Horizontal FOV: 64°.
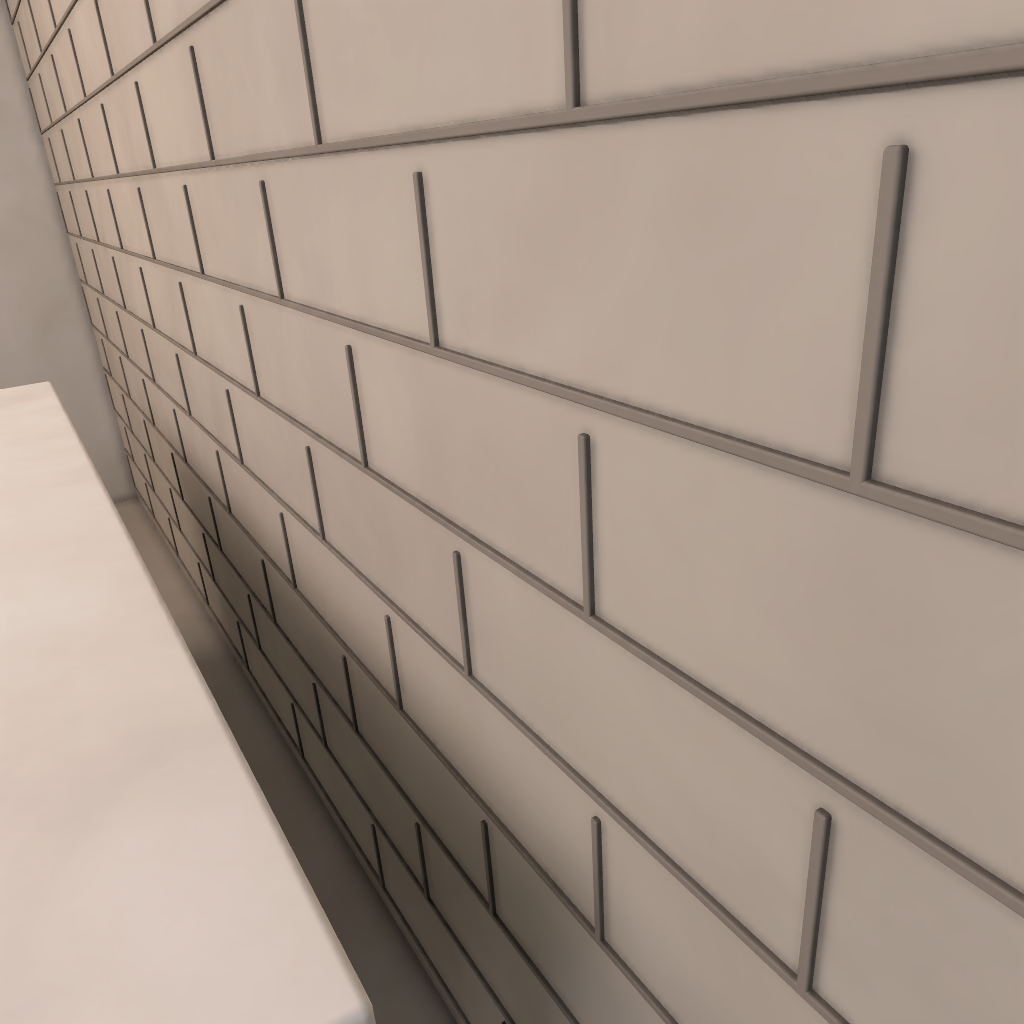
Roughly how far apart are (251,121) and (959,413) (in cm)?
85.9

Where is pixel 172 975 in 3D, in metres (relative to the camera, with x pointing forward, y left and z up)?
(0.463, 0.191, -0.261)

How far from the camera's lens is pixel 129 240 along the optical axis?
1828 mm

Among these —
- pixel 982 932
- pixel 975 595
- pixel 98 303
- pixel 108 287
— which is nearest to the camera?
pixel 975 595

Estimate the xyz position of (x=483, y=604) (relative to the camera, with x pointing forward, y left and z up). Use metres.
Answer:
(0.731, 0.025, -0.082)

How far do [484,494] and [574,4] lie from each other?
0.354 m

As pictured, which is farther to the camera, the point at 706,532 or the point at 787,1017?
the point at 787,1017

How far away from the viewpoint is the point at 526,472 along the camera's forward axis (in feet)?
1.981

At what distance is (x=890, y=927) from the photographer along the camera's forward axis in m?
0.414

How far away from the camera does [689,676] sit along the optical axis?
1.643 feet

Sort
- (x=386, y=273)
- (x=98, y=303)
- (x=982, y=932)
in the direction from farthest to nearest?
(x=98, y=303) > (x=386, y=273) > (x=982, y=932)

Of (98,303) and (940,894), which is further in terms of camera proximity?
(98,303)

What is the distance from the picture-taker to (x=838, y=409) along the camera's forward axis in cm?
35.9

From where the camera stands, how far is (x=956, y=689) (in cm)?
34.6

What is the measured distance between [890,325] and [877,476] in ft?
0.210

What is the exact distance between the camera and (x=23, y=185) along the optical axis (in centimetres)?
279.4

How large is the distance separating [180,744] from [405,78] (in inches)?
21.18

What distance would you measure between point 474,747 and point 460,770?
0.071 meters

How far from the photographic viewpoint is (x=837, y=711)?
406 mm

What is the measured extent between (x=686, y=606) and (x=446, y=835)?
2.121 ft

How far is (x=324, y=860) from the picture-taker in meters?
1.501

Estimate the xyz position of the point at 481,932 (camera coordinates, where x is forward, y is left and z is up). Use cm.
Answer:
(98.8, 3.7, -50.6)

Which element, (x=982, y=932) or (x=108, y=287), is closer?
(x=982, y=932)
